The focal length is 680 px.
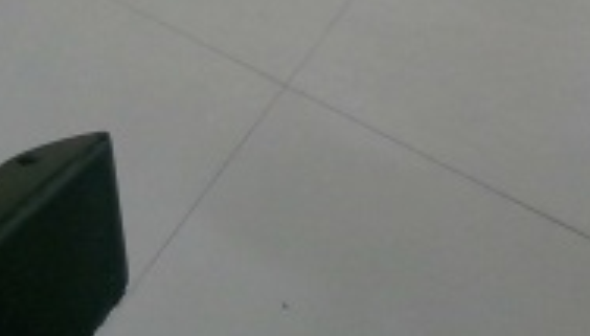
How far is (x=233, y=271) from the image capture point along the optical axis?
199mm

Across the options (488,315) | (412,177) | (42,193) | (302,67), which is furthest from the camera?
(302,67)

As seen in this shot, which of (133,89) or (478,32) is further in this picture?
(133,89)

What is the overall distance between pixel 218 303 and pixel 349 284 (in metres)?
0.037

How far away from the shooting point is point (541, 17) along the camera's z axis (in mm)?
206

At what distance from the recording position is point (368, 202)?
196 millimetres

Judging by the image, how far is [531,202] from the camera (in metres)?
0.184

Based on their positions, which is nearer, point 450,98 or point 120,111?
point 450,98

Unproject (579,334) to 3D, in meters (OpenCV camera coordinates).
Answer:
(0.072, 0.042, 0.167)

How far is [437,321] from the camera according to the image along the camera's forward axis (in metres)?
0.178

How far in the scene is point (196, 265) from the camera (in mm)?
202

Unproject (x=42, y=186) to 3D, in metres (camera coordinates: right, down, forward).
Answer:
(-0.027, 0.002, 0.080)

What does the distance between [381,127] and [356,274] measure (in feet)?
0.149

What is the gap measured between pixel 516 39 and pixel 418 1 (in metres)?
0.035

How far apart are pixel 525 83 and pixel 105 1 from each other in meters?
0.152

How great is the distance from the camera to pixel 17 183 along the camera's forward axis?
0.081 metres

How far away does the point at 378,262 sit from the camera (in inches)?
7.43

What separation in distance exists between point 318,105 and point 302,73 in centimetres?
1.3

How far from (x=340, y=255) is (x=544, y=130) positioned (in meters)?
0.069

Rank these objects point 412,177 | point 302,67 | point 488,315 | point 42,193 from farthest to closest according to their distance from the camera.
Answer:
point 302,67
point 412,177
point 488,315
point 42,193

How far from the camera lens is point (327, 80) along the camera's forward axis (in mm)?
217

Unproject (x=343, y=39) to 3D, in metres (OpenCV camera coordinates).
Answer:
(0.016, -0.042, 0.221)
